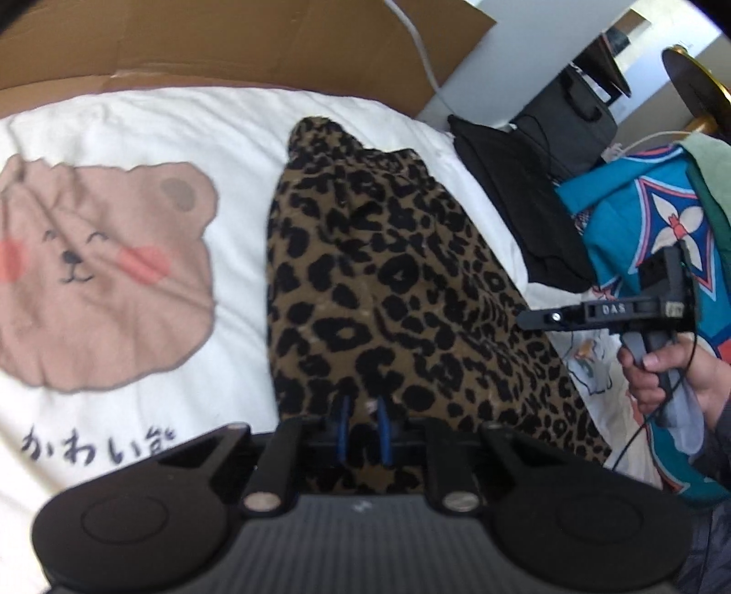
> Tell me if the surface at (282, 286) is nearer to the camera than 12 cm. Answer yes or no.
No
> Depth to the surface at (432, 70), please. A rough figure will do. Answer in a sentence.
The distance between the lens and the surface at (432, 70) is 35 cm.
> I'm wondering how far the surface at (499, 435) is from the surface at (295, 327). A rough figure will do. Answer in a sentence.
The distance of the surface at (295, 327) from the surface at (499, 435) is about 12 cm.
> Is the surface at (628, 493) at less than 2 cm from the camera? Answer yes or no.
No
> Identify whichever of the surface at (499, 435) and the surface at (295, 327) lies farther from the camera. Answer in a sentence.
Of the two, the surface at (499, 435) and the surface at (295, 327), the farther is the surface at (295, 327).
